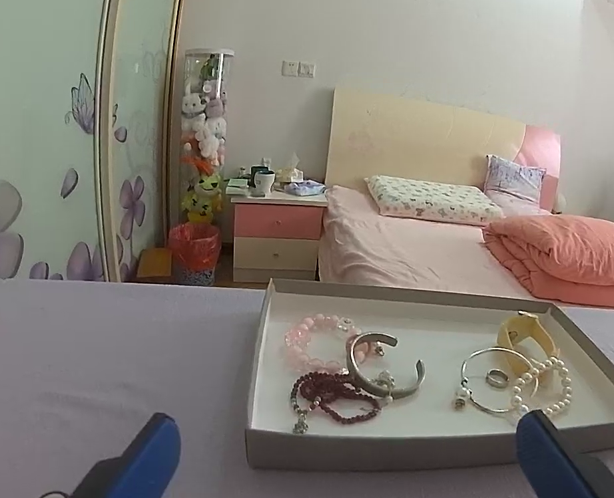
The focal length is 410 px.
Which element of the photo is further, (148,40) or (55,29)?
(148,40)

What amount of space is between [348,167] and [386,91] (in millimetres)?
493

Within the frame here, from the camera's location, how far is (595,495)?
0.183 ft

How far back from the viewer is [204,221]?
83.04 inches

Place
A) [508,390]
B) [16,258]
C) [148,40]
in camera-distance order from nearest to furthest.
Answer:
[508,390], [16,258], [148,40]

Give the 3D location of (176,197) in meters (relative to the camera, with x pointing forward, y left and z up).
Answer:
(2.185, 0.721, 0.299)

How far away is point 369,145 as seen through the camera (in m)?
2.19

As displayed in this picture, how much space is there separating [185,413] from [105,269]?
4.482 feet

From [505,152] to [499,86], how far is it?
1.391 feet

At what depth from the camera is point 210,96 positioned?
1907 millimetres

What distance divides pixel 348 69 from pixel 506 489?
2220mm

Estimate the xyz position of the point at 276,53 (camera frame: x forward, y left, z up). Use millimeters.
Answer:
(2051, 187, 1071)

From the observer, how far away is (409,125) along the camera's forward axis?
2.17 metres

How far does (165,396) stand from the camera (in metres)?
0.28

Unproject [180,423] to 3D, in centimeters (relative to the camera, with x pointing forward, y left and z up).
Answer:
(25.5, 9.0, -11.8)

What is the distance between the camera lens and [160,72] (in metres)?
1.87

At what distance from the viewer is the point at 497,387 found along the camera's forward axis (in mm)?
313

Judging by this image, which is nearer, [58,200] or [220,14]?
[58,200]

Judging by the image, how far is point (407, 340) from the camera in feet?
1.23

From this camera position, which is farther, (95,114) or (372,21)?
(372,21)

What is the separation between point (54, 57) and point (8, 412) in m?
1.06

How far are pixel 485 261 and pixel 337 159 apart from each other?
1.03 m

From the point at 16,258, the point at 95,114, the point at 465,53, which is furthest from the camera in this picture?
the point at 465,53
